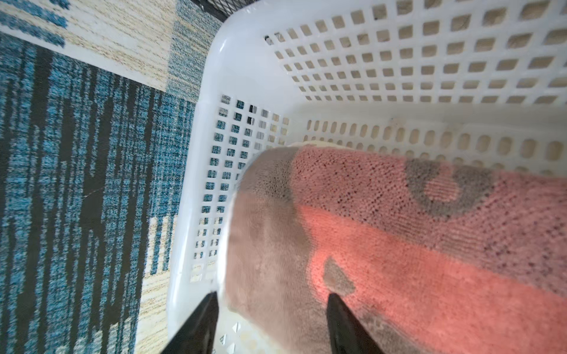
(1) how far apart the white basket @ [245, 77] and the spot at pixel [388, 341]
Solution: 19.3 cm.
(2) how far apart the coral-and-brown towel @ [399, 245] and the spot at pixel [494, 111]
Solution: 10.4 cm.
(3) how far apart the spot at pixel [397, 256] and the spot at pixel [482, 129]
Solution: 10.4 cm.
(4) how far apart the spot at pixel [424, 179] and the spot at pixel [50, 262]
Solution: 29.6 cm.
